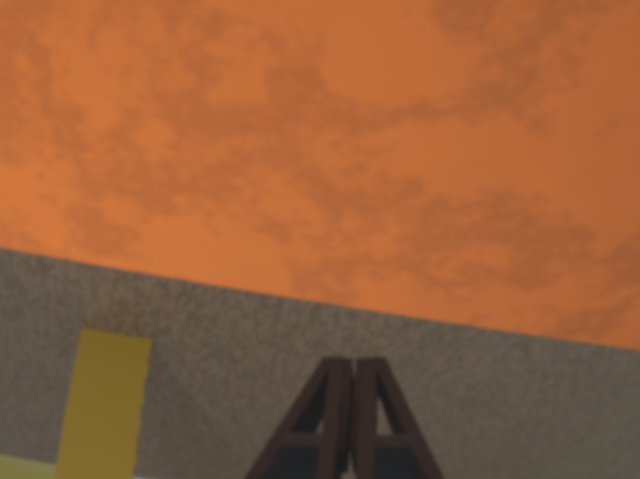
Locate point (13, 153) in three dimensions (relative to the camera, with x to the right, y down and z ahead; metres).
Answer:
(-0.167, -0.048, 0.308)

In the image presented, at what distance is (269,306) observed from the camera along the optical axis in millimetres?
2197

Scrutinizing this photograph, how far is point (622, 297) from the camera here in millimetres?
409

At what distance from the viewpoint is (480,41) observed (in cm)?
25.0

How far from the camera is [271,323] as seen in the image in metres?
2.292

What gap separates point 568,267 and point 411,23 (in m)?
0.214

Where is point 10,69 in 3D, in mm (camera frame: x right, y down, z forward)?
(-149, -81, 264)

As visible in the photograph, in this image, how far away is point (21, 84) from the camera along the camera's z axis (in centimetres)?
27.1

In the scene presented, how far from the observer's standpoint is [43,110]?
285 millimetres

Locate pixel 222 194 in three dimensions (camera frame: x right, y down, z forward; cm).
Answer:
(-5.3, -2.4, 33.4)

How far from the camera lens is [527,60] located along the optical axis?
10.08 inches

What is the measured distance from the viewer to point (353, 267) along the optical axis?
38.6cm

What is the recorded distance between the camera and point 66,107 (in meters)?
0.284
